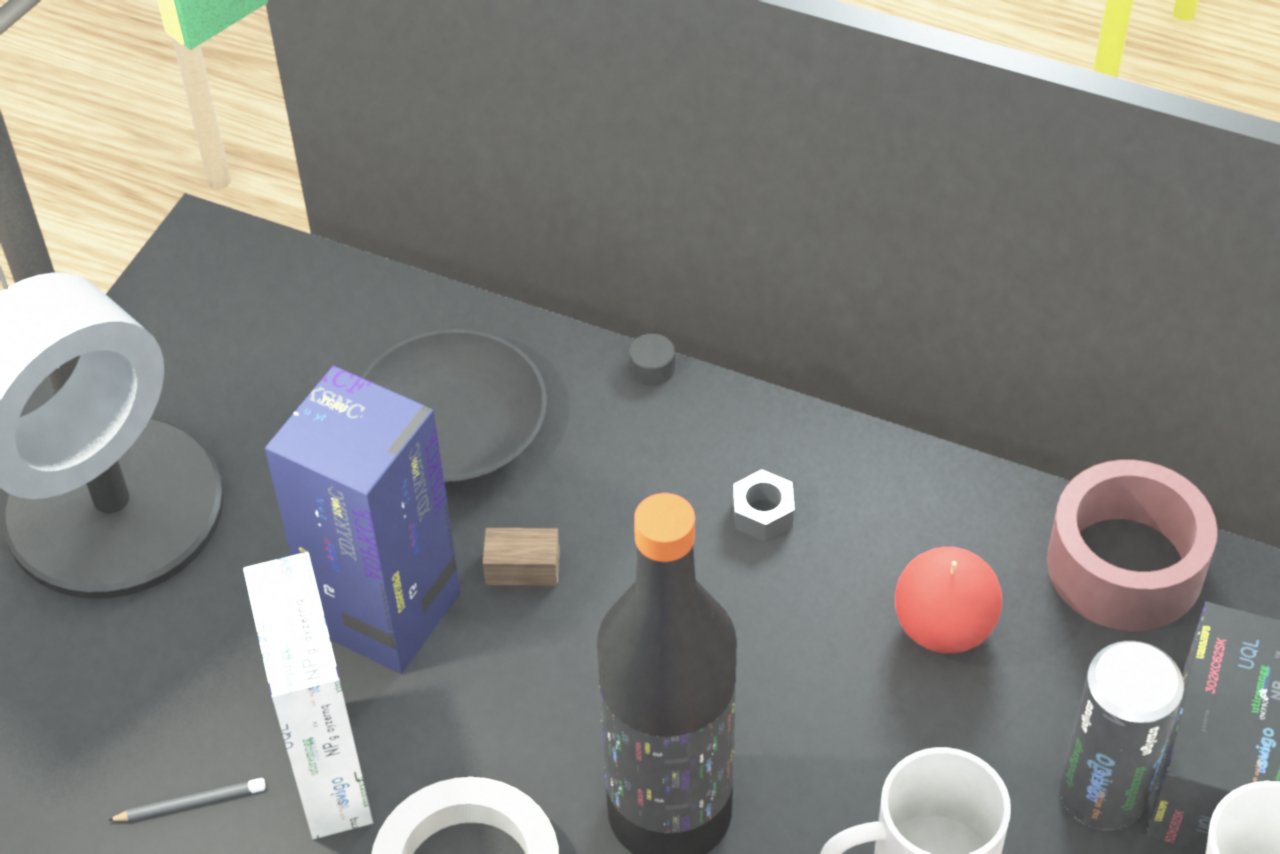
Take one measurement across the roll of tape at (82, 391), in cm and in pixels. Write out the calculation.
True span ≈ 11.5 cm
Edges: (82, 278), (82, 484)
Span in the image = 484 − 278 = 206 px
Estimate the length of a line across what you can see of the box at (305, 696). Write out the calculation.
True span ≈ 3.7 cm
Edges: (274, 704), (340, 688)
Span in the image = √((340 − 274)² + (704 − 688)²) = 68 px
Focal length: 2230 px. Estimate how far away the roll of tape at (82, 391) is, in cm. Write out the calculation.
Distance from the camera = focal length × true span ÷ span in the image = 2230 × 11.5 ÷ 206 = 124.5 cm
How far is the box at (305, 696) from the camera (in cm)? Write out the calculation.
Distance from the camera = focal length × true span ÷ span in the image = 2230 × 3.7 ÷ 68 = 121.3 cm
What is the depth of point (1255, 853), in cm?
128.6
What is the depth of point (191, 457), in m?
1.512
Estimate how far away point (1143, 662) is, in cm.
125.7
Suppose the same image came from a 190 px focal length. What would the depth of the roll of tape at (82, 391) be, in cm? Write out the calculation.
Distance from the camera = focal length × true span ÷ span in the image = 190 × 11.5 ÷ 206 = 10.6 cm
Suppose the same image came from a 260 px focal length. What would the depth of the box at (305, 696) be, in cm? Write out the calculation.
Distance from the camera = focal length × true span ÷ span in the image = 260 × 3.7 ÷ 68 = 14.1 cm
